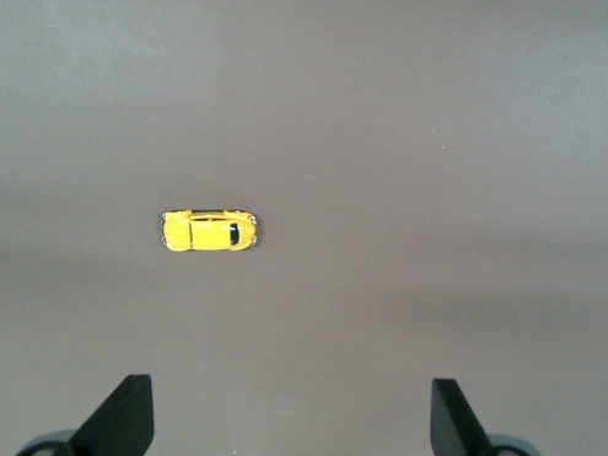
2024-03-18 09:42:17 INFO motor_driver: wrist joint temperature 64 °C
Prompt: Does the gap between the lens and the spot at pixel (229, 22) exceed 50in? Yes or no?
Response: No

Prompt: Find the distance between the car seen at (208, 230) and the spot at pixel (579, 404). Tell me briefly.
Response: Roughly 20.3in.

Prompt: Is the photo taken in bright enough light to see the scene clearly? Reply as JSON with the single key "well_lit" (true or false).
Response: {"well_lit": true}

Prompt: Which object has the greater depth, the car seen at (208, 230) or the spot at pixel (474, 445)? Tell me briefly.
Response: My answer is the car seen at (208, 230).

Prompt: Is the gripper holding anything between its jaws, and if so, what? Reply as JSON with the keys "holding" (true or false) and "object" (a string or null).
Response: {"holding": false, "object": null}

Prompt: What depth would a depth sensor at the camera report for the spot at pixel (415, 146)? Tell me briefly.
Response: Estimated at 21.0in.

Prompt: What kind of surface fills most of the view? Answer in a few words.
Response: A plain, smooth grey surface

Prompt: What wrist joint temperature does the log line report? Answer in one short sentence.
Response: The log reports a wrist joint temperature of 64 °C.

